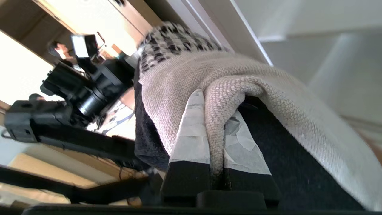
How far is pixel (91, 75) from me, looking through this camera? 39.5 cm
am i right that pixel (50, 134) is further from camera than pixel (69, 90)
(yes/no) yes
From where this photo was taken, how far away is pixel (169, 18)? 70.6 cm
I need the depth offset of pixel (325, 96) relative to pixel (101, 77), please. 49.5 cm
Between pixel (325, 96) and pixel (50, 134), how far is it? 108.3 cm
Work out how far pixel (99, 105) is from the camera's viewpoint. 42.0 cm
